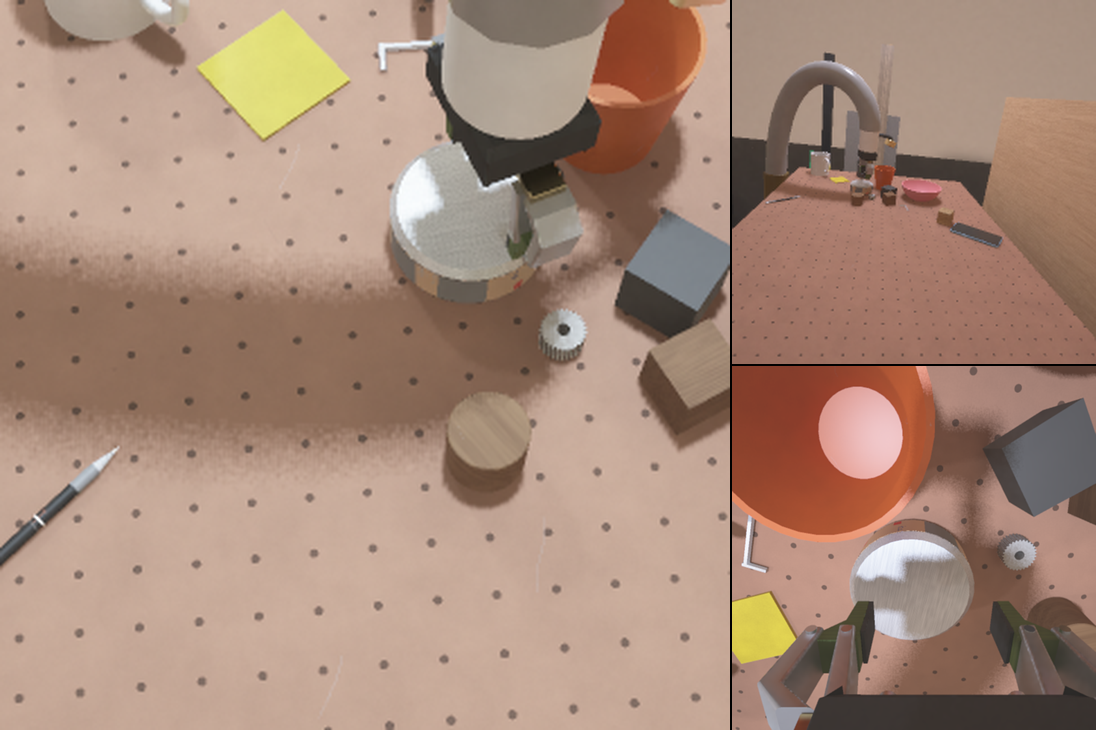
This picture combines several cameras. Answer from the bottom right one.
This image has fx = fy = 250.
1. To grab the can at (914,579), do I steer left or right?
left
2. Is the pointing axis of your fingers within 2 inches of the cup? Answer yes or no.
no
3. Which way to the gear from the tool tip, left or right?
right
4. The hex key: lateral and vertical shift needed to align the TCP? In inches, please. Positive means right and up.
-5.4, +0.6
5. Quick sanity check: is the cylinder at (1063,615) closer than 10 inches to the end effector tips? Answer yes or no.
yes
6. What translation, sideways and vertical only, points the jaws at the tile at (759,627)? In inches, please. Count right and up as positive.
-5.7, -2.4
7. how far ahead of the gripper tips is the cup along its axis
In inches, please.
2.4
